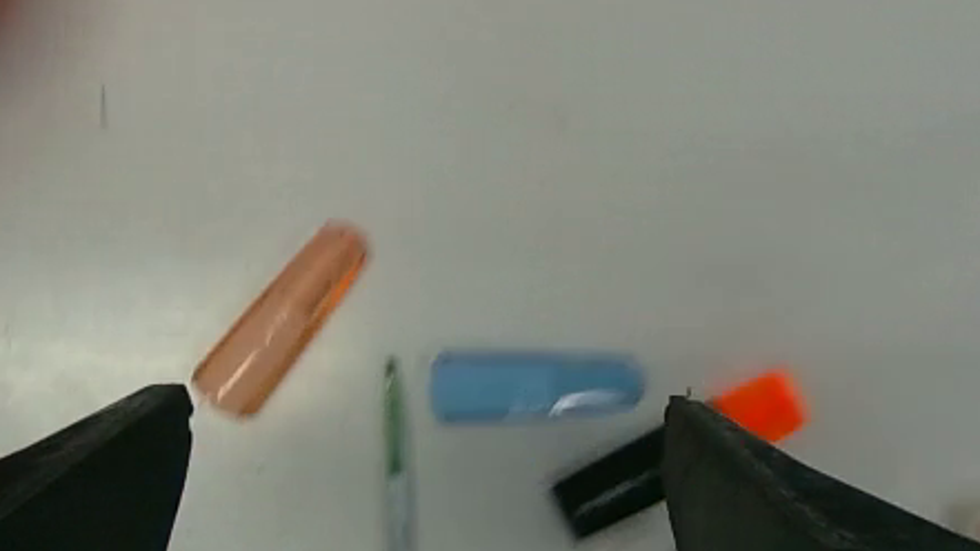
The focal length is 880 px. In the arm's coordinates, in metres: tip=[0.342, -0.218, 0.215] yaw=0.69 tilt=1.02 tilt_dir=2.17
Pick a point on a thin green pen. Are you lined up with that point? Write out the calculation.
Thin green pen: at (394, 407)
Where the gripper would land if lowered straight down: (367, 423)
Error right in the image ≈ 0.010 m
Error up in the image ≈ 0.006 m
Image right, in the arm's axes = (cos(yaw), sin(yaw)) = (cos(0.69), sin(0.69)) = (0.771, 0.637)
Image up, in the arm's axes = (-sin(yaw), cos(yaw)) = (-0.637, 0.771)
Move = error right × image right + error up × image up = 0.010 × (0.771, 0.637) + 0.006 × (-0.637, 0.771) = (0.004, 0.011) m
Target = tip + move = (0.342, -0.218) + (0.004, 0.011) = (0.346, -0.207) m
Length of the move = √(0.004² + 0.011²) = 0.012 m
Lined up (within 0.02 m)? 0.012 < 0.02, so yes
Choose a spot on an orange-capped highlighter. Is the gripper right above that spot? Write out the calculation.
Orange-capped highlighter: at (265, 341)
Where the gripper would land if lowered straight down: (367, 423)
Error right in the image ≈ -0.040 m
Error up in the image ≈ 0.030 m
Image right, in the arm's axes = (cos(yaw), sin(yaw)) = (cos(0.69), sin(0.69)) = (0.771, 0.637)
Image up, in the arm's axes = (-sin(yaw), cos(yaw)) = (-0.637, 0.771)
Move = error right × image right + error up × image up = -0.040 × (0.771, 0.637) + 0.030 × (-0.637, 0.771) = (-0.050, -0.002) m
Target = tip + move = (0.342, -0.218) + (-0.050, -0.002) = (0.292, -0.220) m
Length of the move = √((-0.050)² + (-0.002)²) = 0.050 m
Lined up (within 0.02 m)? 0.050 ≥ 0.02, so no
